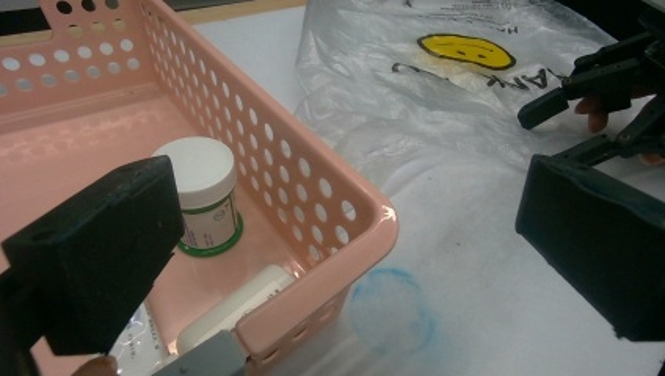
Range to pixel (581, 72)?
A) 0.590 meters
B) 0.303 meters
B) 0.303 meters
Find the distance between pixel (521, 356) and pixel (290, 119).
A) 0.095 meters
B) 0.164 meters
B) 0.164 meters
Of the two, pixel (521, 356) and pixel (58, 273), which one is farther back?
A) pixel (58, 273)
B) pixel (521, 356)
B) pixel (521, 356)
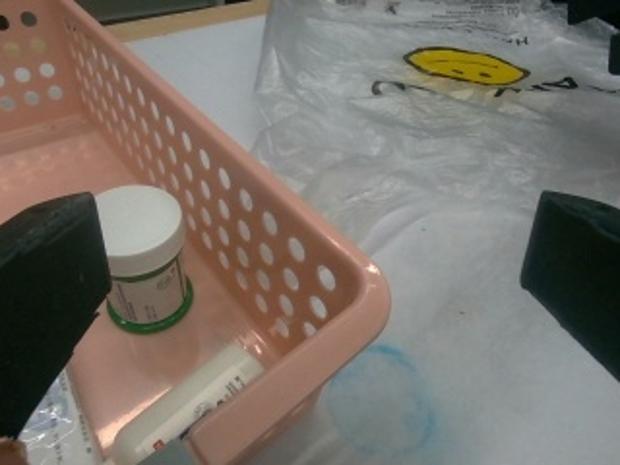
Range to pixel (239, 355)?
A) 0.154 meters
B) 0.094 meters
A) 0.154 meters
Find the distance between pixel (392, 341) and pixel (475, 121).
A) 0.381 meters
B) 0.217 meters
B) 0.217 meters
Of the two, pixel (157, 206) and pixel (543, 256), which one is farther back?
A) pixel (543, 256)
B) pixel (157, 206)
B) pixel (157, 206)
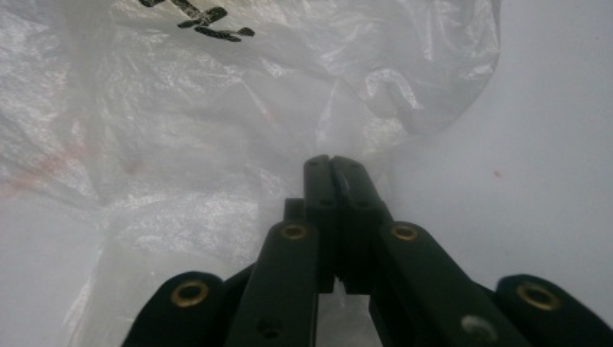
Range to pixel (404, 97)?
A) 0.140 meters
B) 0.382 meters
C) 0.085 meters
D) 0.231 meters
A) 0.140 meters
Find the distance between pixel (172, 242) and pixel (45, 185).
A) 0.054 meters
B) 0.096 meters
C) 0.172 meters
A) 0.054 meters
Of the two, pixel (172, 242) and pixel (308, 233), which one is farther back?
A) pixel (308, 233)
B) pixel (172, 242)
B) pixel (172, 242)
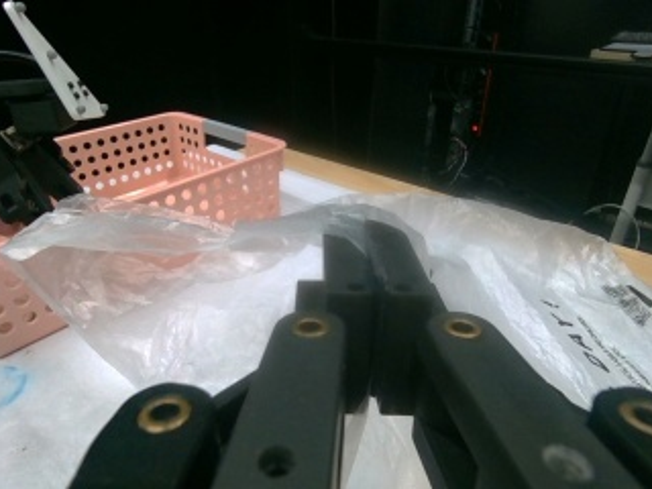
Range to pixel (459, 31)?
A) 4.915 meters
B) 8.046 meters
C) 3.002 meters
D) 1.833 meters
D) 1.833 meters
Find the distance between pixel (577, 39) and pixel (410, 282).
A) 1.912 meters
B) 1.359 meters
A) 1.912 meters
Of the two, pixel (410, 282) and pixel (526, 286), which one is farther back?
A) pixel (410, 282)
B) pixel (526, 286)
B) pixel (526, 286)
